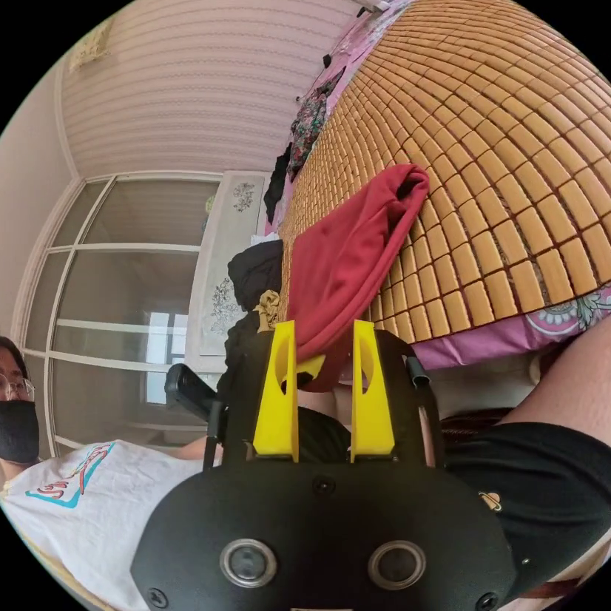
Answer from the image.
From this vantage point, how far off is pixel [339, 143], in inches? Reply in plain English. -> The depth at pixel [339, 143] is 18.3 in.
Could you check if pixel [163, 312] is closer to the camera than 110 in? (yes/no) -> Yes
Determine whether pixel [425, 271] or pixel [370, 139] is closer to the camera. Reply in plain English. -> From the camera's viewpoint, the closer of pixel [425, 271] and pixel [370, 139] is pixel [425, 271].
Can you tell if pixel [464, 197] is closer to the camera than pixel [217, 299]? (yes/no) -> Yes
